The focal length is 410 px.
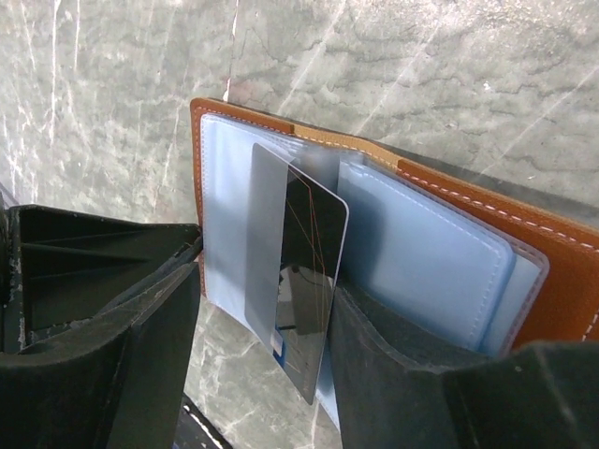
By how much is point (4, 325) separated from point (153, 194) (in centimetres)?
12.5

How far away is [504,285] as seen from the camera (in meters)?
0.095

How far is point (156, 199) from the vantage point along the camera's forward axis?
22.6 cm

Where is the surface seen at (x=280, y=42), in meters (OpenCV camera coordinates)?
(-0.007, -0.063, 0.141)

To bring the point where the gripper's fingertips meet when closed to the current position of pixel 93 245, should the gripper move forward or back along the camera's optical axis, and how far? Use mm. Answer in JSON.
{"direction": "forward", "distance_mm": 21}

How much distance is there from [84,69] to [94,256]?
0.144 meters

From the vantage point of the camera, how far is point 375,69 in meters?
0.122

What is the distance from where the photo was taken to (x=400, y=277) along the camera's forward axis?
4.50 inches

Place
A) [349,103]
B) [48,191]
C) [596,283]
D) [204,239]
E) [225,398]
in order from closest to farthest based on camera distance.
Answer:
1. [596,283]
2. [349,103]
3. [204,239]
4. [225,398]
5. [48,191]

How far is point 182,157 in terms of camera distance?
19.8cm

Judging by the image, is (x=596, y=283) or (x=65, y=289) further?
(x=65, y=289)

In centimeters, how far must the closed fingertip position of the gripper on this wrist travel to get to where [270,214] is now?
2.4

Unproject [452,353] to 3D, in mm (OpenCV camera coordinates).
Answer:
(27, 23, 73)

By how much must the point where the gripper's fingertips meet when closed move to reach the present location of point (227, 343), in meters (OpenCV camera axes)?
(-0.025, 0.048, 0.074)

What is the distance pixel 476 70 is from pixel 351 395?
0.284 ft

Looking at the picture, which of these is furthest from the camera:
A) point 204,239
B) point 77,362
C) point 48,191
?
point 48,191

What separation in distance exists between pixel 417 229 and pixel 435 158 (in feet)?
0.081

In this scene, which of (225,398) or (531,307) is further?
(225,398)

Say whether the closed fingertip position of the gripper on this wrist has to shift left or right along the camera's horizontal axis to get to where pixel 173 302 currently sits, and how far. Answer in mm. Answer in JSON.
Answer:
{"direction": "left", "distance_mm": 20}

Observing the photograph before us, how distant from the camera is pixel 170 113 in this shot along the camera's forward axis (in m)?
0.194

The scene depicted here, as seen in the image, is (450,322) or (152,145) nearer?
(450,322)

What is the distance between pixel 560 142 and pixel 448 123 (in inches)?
1.04

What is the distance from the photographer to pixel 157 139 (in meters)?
0.208

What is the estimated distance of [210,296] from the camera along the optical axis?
0.659 ft

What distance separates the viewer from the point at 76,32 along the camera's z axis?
23.1cm

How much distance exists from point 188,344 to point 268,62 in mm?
102

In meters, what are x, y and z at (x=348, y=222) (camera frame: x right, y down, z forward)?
(0.014, -0.001, 0.123)
